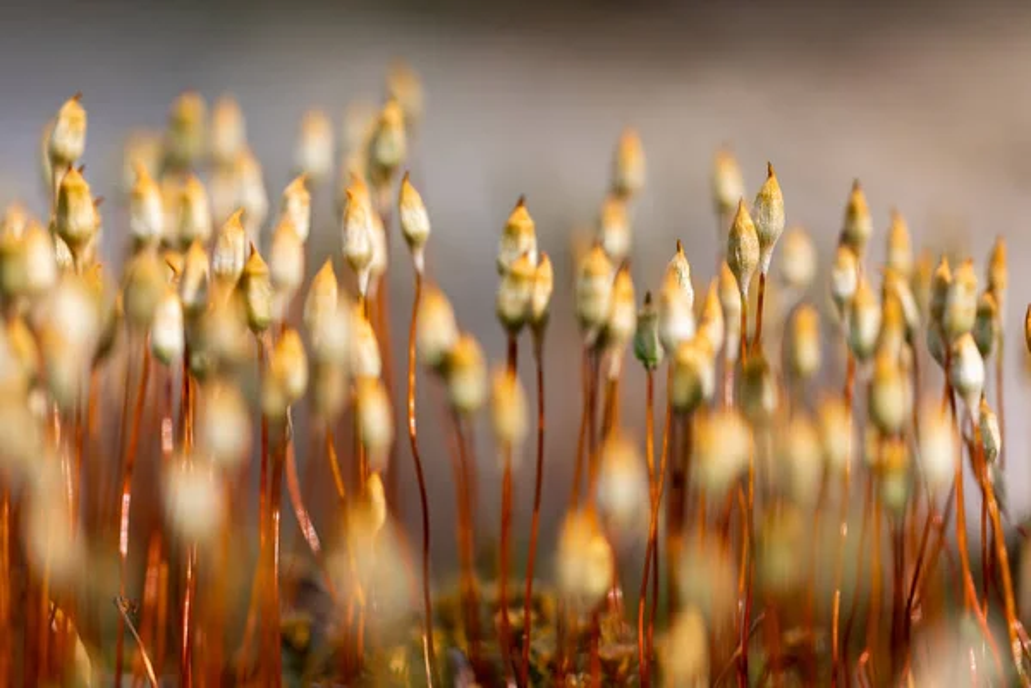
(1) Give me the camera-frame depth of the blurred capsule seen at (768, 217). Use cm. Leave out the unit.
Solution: 8.7
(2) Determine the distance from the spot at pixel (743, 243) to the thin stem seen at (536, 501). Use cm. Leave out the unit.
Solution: 1.8
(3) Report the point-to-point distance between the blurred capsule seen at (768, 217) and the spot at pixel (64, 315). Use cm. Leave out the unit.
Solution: 3.8
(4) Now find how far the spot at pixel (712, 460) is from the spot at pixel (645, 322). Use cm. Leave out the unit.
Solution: 0.8
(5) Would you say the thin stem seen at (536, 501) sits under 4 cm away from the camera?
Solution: no
